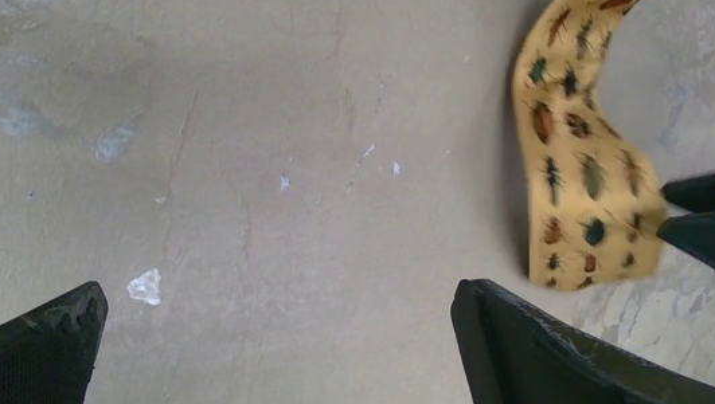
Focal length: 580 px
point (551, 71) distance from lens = 36.2cm.
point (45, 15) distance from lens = 22.5cm.
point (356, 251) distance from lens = 32.7cm.
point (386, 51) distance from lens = 31.8cm.
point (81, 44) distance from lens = 23.4cm.
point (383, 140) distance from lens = 32.6cm.
